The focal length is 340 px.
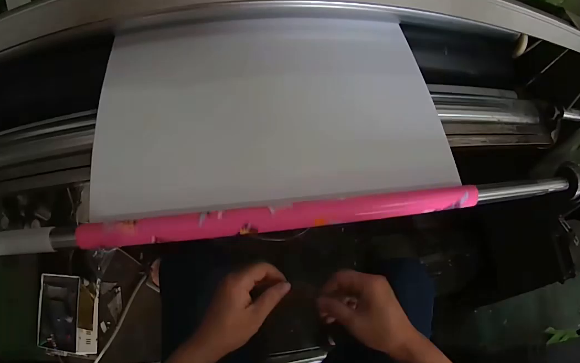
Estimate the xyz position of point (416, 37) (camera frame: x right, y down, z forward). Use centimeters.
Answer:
(21.9, -25.5, 52.5)

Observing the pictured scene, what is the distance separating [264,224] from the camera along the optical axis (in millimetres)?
338

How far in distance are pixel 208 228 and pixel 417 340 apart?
0.822ft

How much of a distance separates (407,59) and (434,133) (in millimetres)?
138

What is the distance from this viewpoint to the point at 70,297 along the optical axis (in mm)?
726

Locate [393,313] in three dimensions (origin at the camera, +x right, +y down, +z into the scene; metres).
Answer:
(0.110, 0.138, 0.328)

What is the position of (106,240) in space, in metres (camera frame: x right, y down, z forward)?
(-0.191, 0.058, 0.311)

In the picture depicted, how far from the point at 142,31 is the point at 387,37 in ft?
1.289

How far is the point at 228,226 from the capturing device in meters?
0.333

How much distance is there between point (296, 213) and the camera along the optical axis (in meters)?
0.345

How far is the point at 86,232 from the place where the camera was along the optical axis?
30.9 cm

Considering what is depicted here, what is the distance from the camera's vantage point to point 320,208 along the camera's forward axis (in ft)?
1.148

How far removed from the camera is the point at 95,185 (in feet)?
1.158

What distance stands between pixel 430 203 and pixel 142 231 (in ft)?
1.048

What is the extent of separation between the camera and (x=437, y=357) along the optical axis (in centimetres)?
30.4

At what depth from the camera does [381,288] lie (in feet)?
1.122
